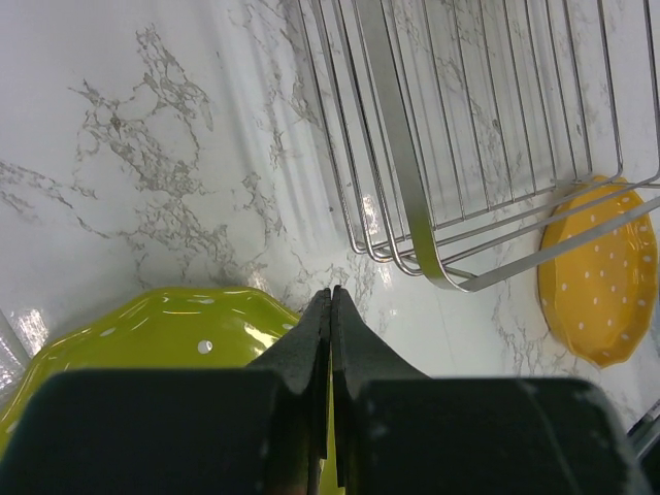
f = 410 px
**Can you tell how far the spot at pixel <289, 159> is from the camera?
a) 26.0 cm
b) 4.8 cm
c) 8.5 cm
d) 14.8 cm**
a

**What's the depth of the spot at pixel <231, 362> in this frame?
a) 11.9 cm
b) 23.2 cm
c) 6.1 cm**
b

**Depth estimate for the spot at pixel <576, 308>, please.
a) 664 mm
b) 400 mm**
b

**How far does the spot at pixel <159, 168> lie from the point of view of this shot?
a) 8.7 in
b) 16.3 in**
a

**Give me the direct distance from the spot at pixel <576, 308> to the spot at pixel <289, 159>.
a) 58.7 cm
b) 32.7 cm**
b

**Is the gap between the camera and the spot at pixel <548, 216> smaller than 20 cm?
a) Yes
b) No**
b

